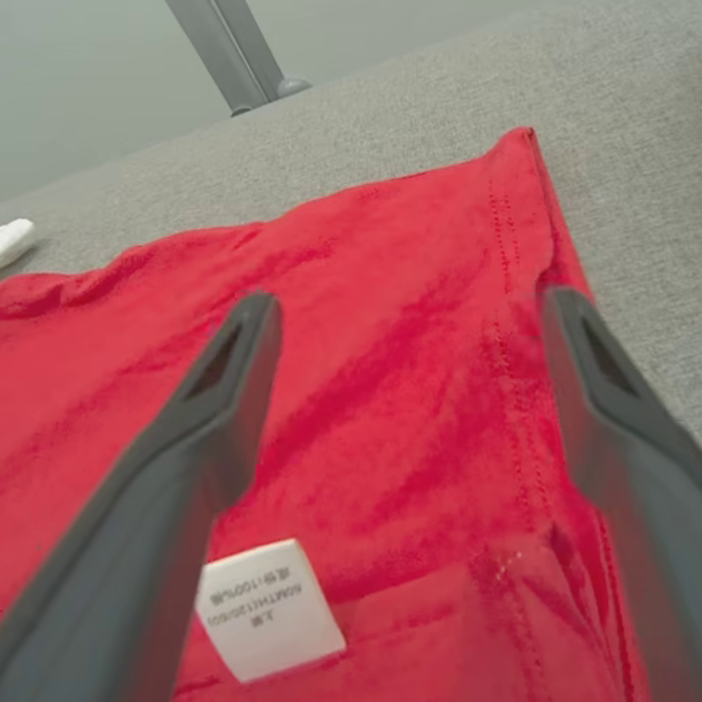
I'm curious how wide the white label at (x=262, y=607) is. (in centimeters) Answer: 2.6 cm
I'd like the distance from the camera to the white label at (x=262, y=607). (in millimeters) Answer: 143 mm
